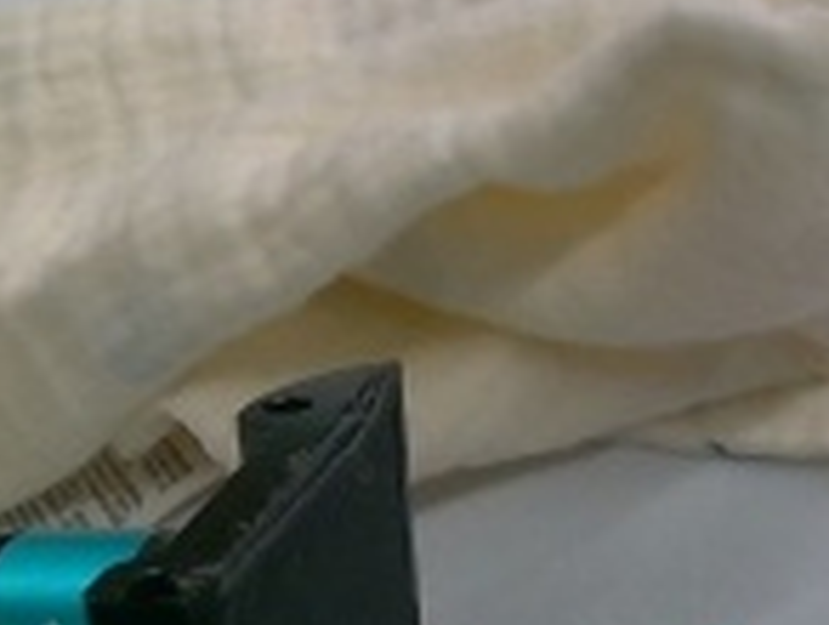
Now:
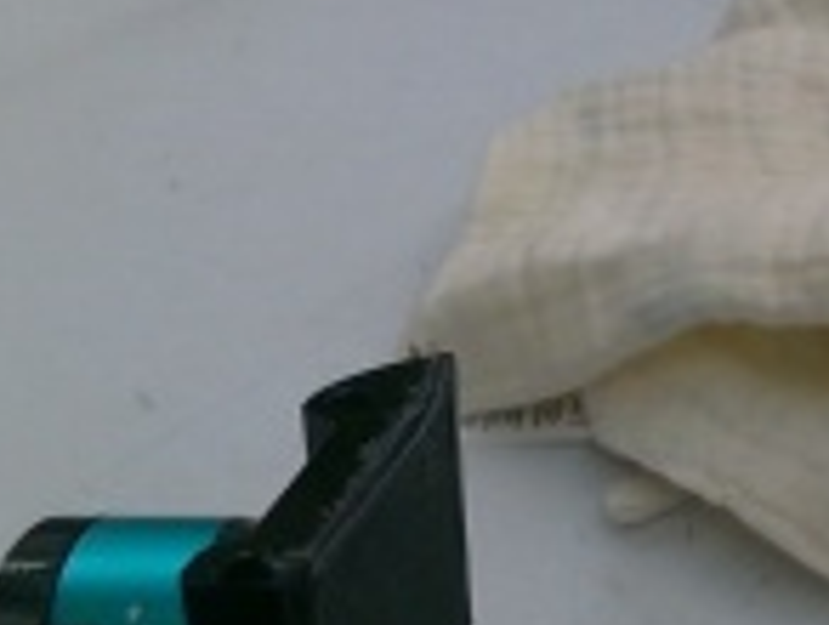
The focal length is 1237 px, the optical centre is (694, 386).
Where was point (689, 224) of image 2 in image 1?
moved
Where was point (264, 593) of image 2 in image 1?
on the gripper
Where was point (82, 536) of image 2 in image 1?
on the gripper
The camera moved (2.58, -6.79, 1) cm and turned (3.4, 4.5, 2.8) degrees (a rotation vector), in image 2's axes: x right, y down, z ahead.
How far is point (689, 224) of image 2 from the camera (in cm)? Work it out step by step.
Same point in image 1: it moved, so can't triangulate
Estimated depth ≈ 22.8 cm
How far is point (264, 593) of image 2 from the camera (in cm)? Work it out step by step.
Same point in image 1: it moves with the camera, so can't triangulate
Estimated depth ≈ 7.1 cm
